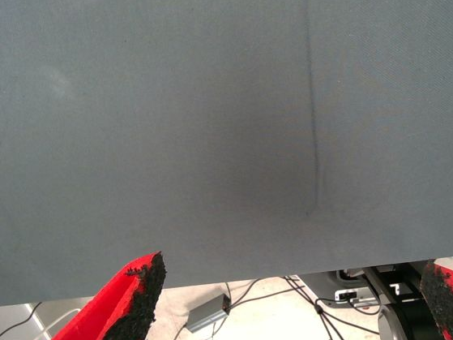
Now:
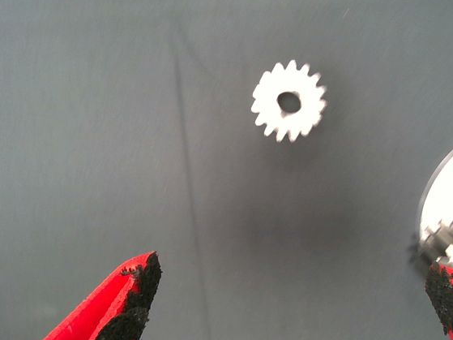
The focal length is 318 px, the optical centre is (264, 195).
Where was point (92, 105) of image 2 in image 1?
out of view
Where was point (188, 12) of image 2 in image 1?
out of view
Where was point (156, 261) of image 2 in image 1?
on the gripper
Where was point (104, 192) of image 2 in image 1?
out of view
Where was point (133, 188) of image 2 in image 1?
out of view
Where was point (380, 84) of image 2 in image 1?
out of view
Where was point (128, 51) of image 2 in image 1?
out of view
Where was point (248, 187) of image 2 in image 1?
out of view
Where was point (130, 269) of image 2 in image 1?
on the gripper
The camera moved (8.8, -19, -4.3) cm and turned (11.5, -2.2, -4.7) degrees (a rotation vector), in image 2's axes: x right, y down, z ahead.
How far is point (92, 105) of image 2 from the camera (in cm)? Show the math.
Match in image 1: out of view, so can't triangulate
Depth by eye ≈ 22.5 cm
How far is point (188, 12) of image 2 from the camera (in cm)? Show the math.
Match in image 1: out of view, so can't triangulate
Depth by eye ≈ 20.6 cm
